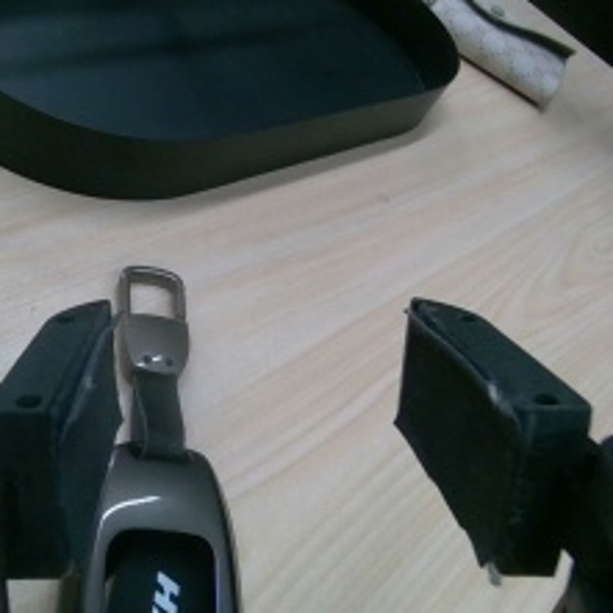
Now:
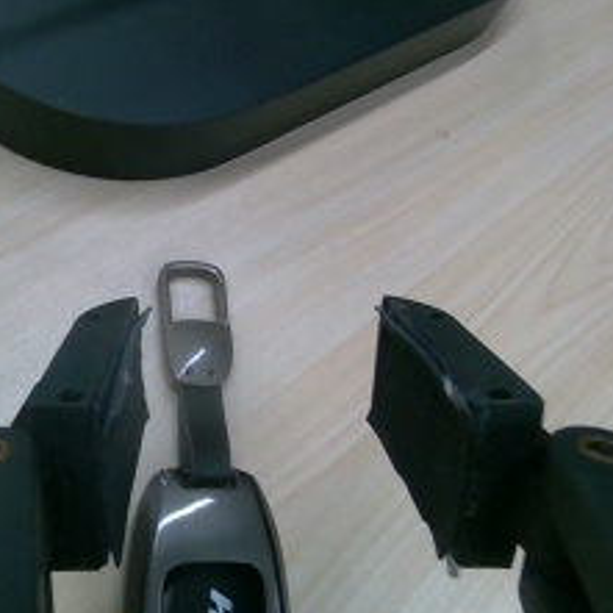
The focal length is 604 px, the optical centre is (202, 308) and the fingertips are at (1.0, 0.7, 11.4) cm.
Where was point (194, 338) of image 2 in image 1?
[153, 330]
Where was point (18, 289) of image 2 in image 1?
out of view
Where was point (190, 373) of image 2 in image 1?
[147, 361]
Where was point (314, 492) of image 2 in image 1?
[266, 493]
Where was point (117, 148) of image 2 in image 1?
[87, 161]
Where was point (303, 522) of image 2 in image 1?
[255, 522]
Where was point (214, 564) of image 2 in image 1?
[163, 534]
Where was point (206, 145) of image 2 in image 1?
[171, 172]
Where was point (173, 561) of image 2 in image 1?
[120, 527]
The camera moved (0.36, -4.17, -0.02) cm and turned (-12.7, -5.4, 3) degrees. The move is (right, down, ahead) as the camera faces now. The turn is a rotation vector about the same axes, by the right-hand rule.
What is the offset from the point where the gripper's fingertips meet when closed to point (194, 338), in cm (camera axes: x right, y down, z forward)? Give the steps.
In image 1: (153, 330)
Lens distortion: small
With the camera's turn undone = (153, 330) rotated by (12.7, 5.4, -3) degrees = (208, 196)
Parallax in y = 196 - 338 = -142 px
Pixels from centre = 196 - 308 = -112 px
Depth = (focal length × move down - pixels from centre × move ahead) / parallax = (604 × (-4.17) - (-112) × (-0.02)) / (-142) = (-2518.68 - 2.24) / (-142) = -2520.92 / (-142) = 17.8 cm
Right of the camera = (x - centre x) × depth / focal length = (194 - 202) × 17.8 / 604 = -0.2 cm
Down from the camera = (y - centre y) × depth / focal length = (338 - 308) × 17.8 / 604 = 0.9 cm
From the fingertips = (right, down, depth) - fingertips = (-0.2, 0.9, 17.8) - (1.0, 0.7, 11.4) = (-1.2, 0.2, 6.4) cm
Between the fingers? no
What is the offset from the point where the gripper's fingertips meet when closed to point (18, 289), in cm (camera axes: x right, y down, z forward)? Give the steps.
In image 1: out of view, so can't triangulate
Depth ≈ 18.1 cm
Right of the camera = (x - centre x) × depth / focal length = (18 - 202) × 18.1 / 604 = -5.5 cm
Down from the camera = (y - centre y) × depth / focal length = (289 - 308) × 18.1 / 604 = -0.6 cm
From the fingertips = (right, down, depth) - fingertips = (-5.5, -0.6, 18.1) - (1.0, 0.7, 11.4) = (-6.5, -1.3, 6.7) cm
Between the fingers? no
